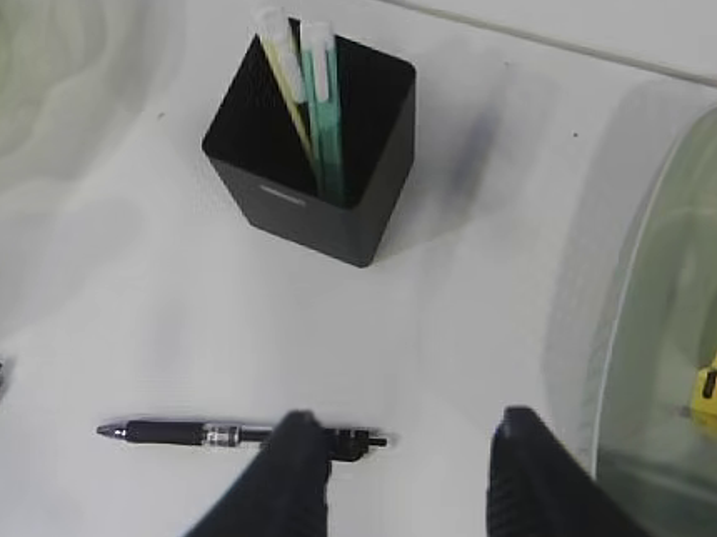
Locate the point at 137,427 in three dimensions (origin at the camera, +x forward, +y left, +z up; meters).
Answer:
(0.427, 0.112, -0.081)

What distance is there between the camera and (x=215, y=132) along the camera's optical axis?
367 millimetres

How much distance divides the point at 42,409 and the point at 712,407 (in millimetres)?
346

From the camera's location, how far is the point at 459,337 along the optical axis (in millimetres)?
433

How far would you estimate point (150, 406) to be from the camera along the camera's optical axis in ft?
1.437

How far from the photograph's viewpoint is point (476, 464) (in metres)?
0.417

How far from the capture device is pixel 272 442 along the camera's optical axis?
4.16 inches

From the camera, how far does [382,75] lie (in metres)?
0.376

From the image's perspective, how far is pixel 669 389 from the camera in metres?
0.414

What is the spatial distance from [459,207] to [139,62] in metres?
0.207

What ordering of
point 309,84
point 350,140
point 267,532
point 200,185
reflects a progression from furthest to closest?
point 200,185, point 350,140, point 309,84, point 267,532

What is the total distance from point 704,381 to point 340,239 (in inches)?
7.83

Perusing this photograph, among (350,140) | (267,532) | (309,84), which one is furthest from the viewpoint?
(350,140)

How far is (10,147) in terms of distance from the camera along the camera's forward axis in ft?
1.574

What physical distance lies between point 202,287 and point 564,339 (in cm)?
19.7

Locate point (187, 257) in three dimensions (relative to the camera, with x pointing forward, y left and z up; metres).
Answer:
(0.457, 0.094, 0.006)

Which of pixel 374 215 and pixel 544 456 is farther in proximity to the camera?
pixel 374 215

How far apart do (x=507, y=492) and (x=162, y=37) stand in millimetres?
446

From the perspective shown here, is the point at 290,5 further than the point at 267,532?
Yes

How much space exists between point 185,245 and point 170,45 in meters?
0.124

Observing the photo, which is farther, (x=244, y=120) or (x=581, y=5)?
(x=581, y=5)

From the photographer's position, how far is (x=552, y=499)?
8.9 centimetres

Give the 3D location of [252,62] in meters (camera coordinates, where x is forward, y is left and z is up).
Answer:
(0.370, 0.047, 0.092)
